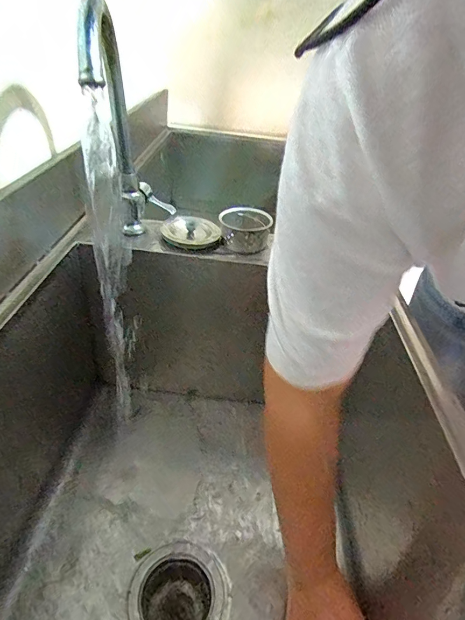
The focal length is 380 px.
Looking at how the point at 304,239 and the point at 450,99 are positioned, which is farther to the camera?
the point at 304,239

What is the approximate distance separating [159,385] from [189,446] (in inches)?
4.69

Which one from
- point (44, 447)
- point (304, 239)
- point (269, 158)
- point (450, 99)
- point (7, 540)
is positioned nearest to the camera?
point (450, 99)

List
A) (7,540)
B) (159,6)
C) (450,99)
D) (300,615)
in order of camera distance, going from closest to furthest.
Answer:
(450,99)
(300,615)
(7,540)
(159,6)

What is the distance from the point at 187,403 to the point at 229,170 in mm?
694

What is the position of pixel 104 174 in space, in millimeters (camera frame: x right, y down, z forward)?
(-109, -115, 319)

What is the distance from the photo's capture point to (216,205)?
3.500ft

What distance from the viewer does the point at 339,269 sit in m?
0.251

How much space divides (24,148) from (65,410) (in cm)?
35.7

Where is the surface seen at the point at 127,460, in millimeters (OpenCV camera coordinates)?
(-156, 224, 558)

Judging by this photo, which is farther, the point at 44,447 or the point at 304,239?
the point at 44,447

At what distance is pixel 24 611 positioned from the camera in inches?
15.78

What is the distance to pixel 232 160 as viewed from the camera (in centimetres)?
104.7

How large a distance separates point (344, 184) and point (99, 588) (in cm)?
49.5

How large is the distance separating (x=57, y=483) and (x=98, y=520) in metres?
0.079

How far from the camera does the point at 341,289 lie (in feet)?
0.853

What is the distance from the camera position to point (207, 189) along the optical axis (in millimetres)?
1047

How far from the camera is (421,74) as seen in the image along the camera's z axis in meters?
0.174

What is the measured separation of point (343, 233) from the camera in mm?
233

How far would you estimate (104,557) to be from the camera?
0.453 metres

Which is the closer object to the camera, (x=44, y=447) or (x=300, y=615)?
(x=300, y=615)

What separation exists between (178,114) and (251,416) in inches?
34.65

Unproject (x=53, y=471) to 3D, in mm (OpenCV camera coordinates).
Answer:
(-248, 223, 520)
